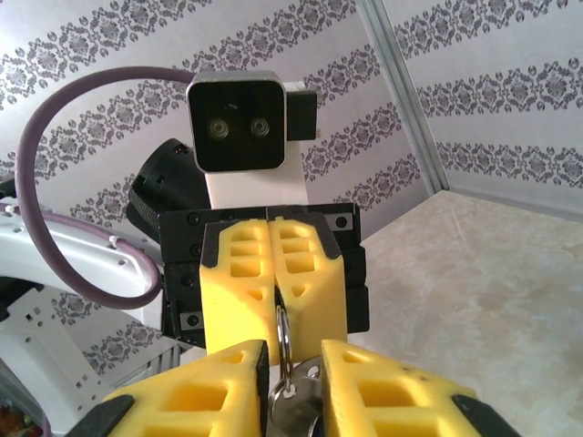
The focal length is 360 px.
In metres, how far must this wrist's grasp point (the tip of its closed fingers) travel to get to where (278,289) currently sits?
0.025

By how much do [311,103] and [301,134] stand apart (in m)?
0.015

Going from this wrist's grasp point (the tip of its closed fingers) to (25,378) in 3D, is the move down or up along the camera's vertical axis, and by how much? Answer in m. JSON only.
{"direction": "down", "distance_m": 0.137}

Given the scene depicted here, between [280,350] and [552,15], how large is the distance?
1.922 feet

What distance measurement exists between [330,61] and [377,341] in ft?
1.868

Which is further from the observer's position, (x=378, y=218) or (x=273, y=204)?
(x=378, y=218)

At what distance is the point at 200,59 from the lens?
0.692 m

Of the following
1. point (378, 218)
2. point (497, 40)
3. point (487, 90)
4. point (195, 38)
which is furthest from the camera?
point (378, 218)

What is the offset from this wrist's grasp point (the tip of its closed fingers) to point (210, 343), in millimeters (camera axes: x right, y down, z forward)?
(-27, 5, 25)

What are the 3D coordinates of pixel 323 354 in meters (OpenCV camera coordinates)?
(0.007, 0.031, 0.083)

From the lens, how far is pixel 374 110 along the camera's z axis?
32.01 inches

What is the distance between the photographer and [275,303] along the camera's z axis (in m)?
0.107

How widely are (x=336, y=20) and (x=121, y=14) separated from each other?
1.362ft

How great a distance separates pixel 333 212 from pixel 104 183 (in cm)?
64.4

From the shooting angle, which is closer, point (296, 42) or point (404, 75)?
point (296, 42)

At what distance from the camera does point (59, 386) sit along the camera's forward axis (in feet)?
1.327

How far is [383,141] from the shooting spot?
2.749ft

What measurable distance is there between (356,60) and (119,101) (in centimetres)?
49.2

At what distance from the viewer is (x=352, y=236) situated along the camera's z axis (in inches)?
7.56

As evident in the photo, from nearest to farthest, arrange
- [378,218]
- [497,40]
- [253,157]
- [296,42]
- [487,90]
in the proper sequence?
[253,157] → [497,40] → [487,90] → [296,42] → [378,218]

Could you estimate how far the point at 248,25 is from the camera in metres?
0.699

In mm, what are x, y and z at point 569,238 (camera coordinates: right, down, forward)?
(412, 25, 525)

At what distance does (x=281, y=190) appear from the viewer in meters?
0.183

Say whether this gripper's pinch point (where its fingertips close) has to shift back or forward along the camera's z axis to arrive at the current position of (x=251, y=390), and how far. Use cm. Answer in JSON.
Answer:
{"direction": "back", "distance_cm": 2.5}

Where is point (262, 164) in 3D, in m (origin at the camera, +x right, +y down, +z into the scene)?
(-0.014, -0.028, 0.175)

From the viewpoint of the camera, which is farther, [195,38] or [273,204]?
[195,38]

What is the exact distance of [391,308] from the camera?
58.5 cm
